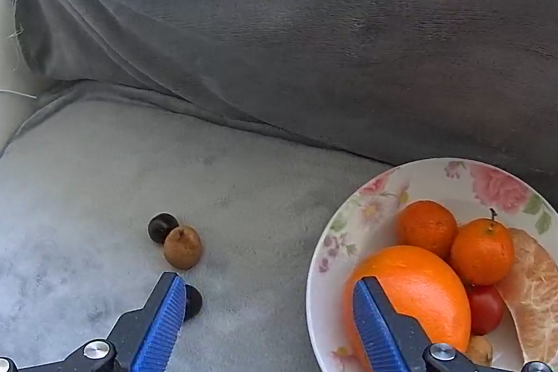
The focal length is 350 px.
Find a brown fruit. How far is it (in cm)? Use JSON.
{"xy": [182, 247], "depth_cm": 23.0}
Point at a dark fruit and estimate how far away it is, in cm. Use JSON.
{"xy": [163, 224], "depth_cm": 24.8}
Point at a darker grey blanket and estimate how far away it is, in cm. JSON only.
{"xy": [386, 23], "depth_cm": 15.7}
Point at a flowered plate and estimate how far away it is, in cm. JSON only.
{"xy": [469, 188], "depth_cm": 20.7}
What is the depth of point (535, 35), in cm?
12.2
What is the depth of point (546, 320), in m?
0.14
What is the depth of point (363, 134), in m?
0.24
